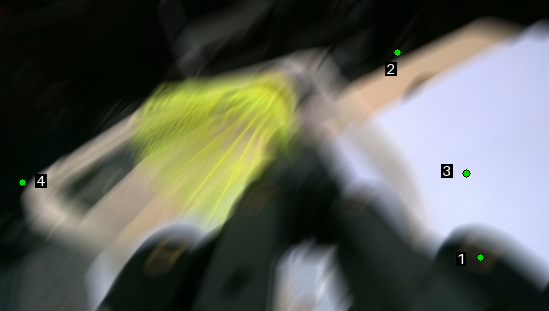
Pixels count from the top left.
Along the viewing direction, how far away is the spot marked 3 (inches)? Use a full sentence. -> The spot marked 3 is at a depth of 13.1 inches.
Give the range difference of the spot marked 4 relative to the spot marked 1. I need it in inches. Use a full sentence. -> The depth of the spot marked 4 exceeds that of the spot marked 1 by 45.4 inches.
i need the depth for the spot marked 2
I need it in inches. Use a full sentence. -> The distance from the camera to the spot marked 2 is 60.6 inches.
